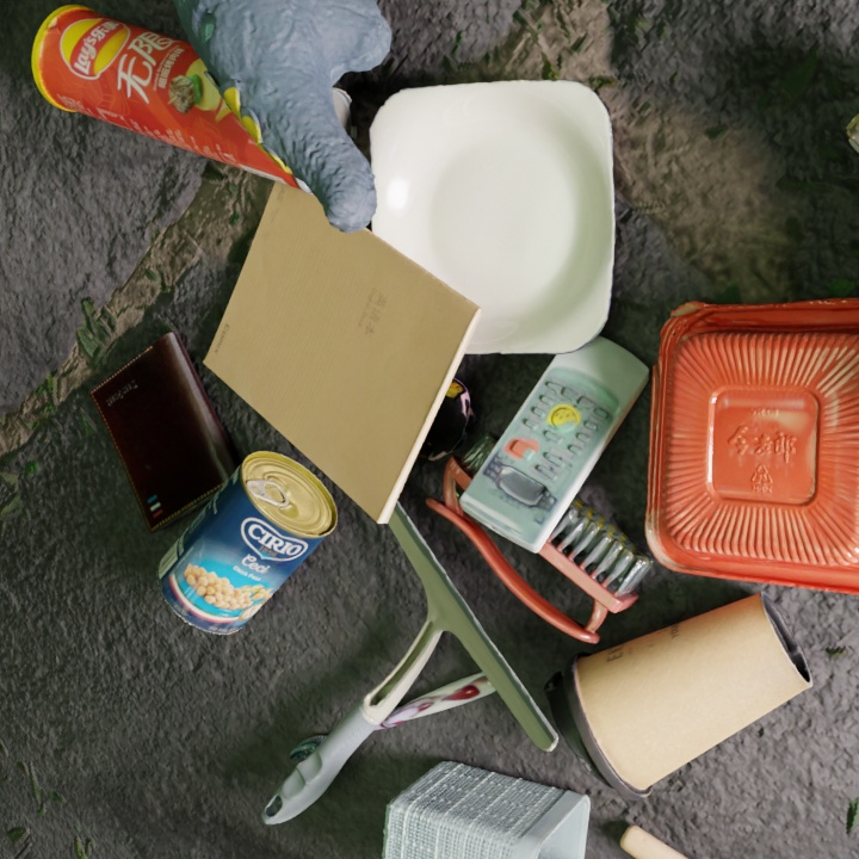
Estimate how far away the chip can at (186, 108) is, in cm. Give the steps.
Edges: (40, 94), (301, 182)
True span across the line of sight ≈ 18.2 cm
Span in pixels = √((301 − 40)² + (182 − 94)²) = 275 px
Focal length ≈ 1090 px
Depth = focal length × true span ÷ span in pixels = 1090 × 18.2 ÷ 275 = 72.1 cm
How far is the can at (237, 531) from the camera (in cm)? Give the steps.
Edges: (310, 471), (176, 615)
True span across the line of sight ≈ 13.5 cm
Span in pixels = √((310 − 176)² + (615 − 471)²) = 197 px
Depth = focal length × true span ÷ span in pixels = 1090 × 13.5 ÷ 197 = 74.7 cm
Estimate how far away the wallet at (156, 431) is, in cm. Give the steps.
Edges: (129, 362), (201, 504)
True span across the line of sight ≈ 11.7 cm
Span in pixels = √((201 − 129)² + (504 − 362)²) = 159 px
Depth = focal length × true span ÷ span in pixels = 1090 × 11.7 ÷ 159 = 80.2 cm
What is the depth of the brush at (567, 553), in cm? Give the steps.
Edges: (445, 463), (629, 609)
True span across the line of sight ≈ 14.6 cm
Span in pixels = √((629 − 445)² + (609 − 463)²) = 235 px
Depth = focal length × true span ÷ span in pixels = 1090 × 14.6 ÷ 235 = 67.7 cm
